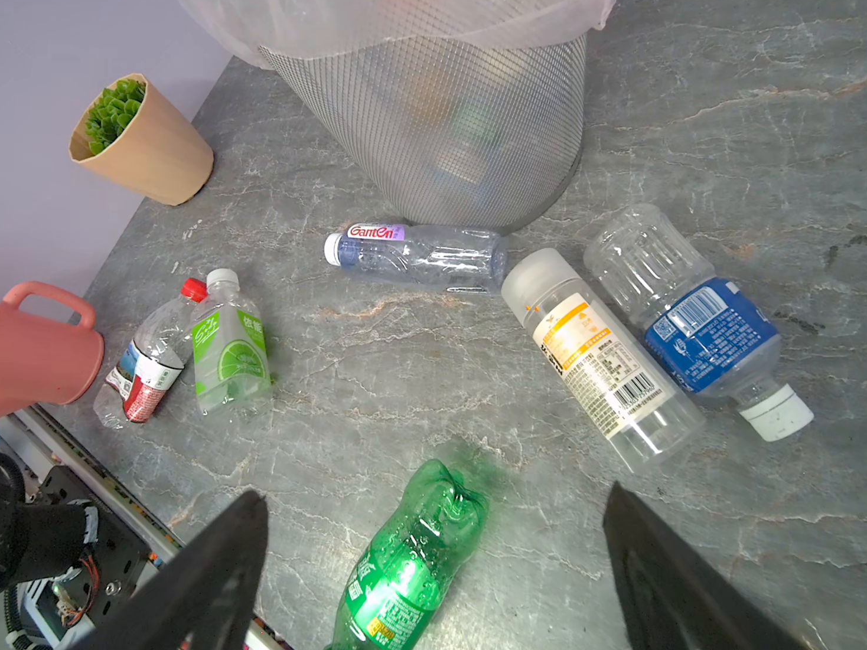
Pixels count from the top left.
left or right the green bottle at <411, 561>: Left.
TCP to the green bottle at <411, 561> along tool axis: 10 cm.
